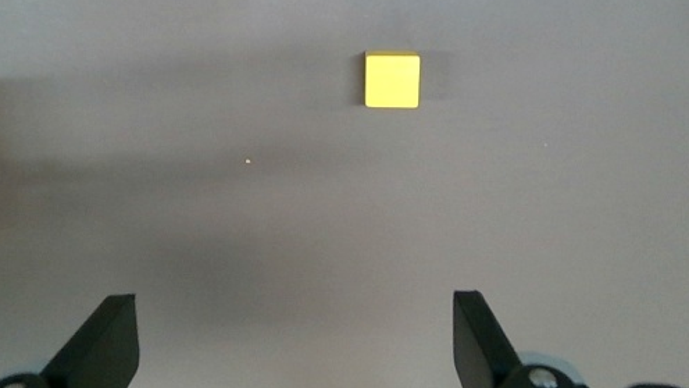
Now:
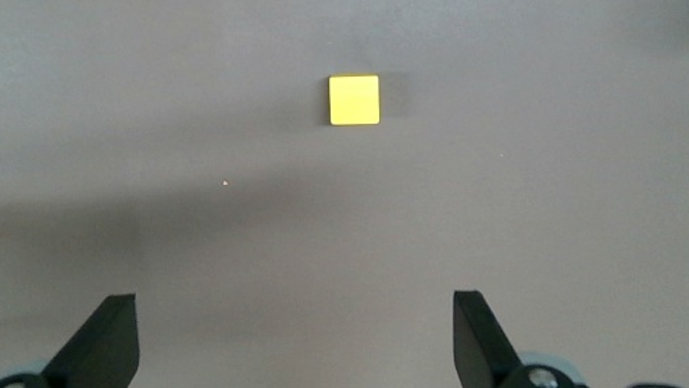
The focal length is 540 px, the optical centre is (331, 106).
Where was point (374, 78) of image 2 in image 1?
[415, 58]
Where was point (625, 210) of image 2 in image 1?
[674, 208]
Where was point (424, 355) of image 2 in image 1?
[449, 346]
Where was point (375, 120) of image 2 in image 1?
[414, 104]
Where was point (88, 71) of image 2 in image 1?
[103, 38]
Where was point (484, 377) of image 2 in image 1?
on the gripper
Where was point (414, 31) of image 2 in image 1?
[460, 7]
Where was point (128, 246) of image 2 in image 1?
[144, 224]
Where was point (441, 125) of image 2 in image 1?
[482, 111]
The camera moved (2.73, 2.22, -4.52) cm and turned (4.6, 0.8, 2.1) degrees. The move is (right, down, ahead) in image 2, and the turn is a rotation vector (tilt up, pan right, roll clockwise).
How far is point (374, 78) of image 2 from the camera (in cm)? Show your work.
Match in image 1: (415, 58)
Lens distortion: small
Corrected for the turn = (415, 58) rotated by (-4.6, -0.8, -2.1) degrees = (406, 99)
Disparity in x = 406 − 374 = 32 px
Pixels from centre = 406 − 331 = 75 px
Depth = (focal length × move right − pixels from centre × move ahead) ÷ disparity = (540 × 2.73 − 75 × (-4.52)) ÷ 32 = (1474.2 − (-339)) ÷ 32 = 1813.2 ÷ 32 = 56.7 cm
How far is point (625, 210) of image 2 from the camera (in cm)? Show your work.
Match in image 1: (674, 208)
Lens distortion: small
Corrected for the turn = (674, 208) rotated by (-4.6, -0.8, -2.1) degrees = (674, 240)
Disparity in x = 674 − 625 = 49 px
Pixels from centre = 674 − 331 = 343 px
Depth = (focal length × move right − pixels from centre × move ahead) ÷ disparity = (540 × 2.73 − 343 × (-4.52)) ÷ 49 = (1474.2 − (-1550.36)) ÷ 49 = 3024.56 ÷ 49 = 61.7 cm
